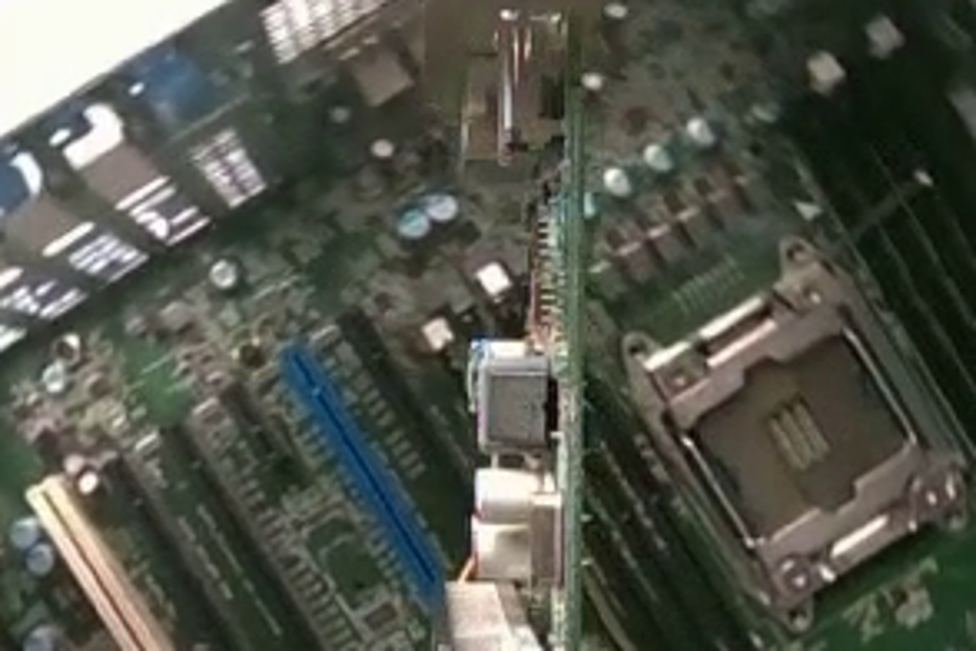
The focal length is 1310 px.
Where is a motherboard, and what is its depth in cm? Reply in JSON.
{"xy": [901, 589], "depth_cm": 39.4}
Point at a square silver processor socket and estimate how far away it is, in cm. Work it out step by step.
Location: (785, 413)
Edge pixels: (728, 313), (878, 552)
Span in the image = √((878 − 728)² + (552 − 313)²) = 282 px
Actual span ≈ 8.4 cm
Depth = focal length × actual span ÷ span in the image = 1310 × 8.4 ÷ 282 = 39.0 cm
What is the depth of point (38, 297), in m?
0.343
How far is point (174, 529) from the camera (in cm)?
38.7
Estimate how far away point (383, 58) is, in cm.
37.2
